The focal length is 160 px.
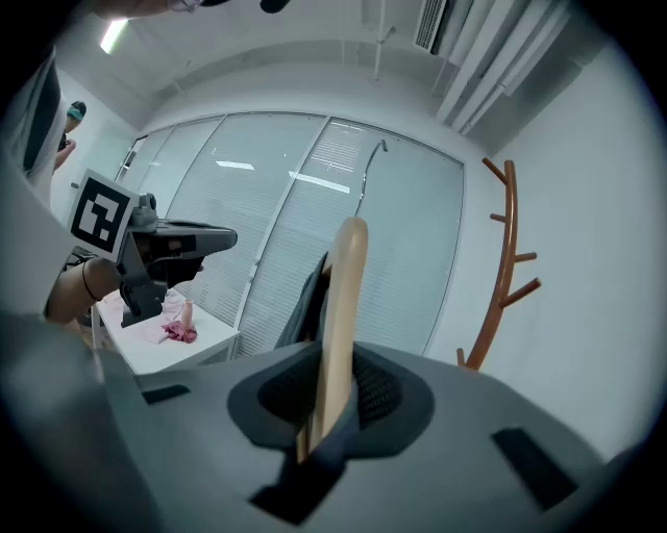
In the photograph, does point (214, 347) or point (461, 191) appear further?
point (461, 191)

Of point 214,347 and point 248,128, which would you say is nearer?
point 214,347

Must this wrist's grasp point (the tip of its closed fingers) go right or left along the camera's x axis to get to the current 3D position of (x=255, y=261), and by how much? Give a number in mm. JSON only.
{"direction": "left", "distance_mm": 403}

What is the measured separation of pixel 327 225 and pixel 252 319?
0.63m

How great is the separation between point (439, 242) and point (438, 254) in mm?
69

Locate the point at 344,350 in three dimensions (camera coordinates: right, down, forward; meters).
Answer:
(0.006, 0.051, 0.087)

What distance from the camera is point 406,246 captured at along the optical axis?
2.528 feet

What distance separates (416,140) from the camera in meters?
0.78

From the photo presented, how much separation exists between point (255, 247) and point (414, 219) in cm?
85.4

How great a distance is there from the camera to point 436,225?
2.500ft

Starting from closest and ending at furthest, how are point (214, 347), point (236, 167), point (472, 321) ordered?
point (214, 347) < point (472, 321) < point (236, 167)

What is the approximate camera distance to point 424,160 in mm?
787

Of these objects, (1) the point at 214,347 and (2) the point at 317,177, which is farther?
(2) the point at 317,177

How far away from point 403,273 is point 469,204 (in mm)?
605

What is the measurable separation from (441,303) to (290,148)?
1241 millimetres

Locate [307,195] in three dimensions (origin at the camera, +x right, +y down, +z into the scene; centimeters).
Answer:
(-14.6, -37.8, 80.1)

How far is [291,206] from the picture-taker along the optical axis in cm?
79.9

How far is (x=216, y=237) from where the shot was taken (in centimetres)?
16.9

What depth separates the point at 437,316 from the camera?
726 mm

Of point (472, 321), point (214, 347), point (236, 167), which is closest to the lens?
point (214, 347)

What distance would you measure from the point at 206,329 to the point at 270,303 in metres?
0.36

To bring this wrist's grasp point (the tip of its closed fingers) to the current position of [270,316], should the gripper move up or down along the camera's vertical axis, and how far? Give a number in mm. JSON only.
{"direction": "down", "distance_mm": 214}

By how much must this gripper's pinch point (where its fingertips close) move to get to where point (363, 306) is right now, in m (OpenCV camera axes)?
(0.149, 0.156, 0.665)

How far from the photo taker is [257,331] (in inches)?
29.51

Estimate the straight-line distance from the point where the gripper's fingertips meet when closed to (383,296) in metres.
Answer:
0.71

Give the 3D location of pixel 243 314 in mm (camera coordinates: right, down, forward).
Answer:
(-494, 269, 759)

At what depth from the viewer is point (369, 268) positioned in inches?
30.69
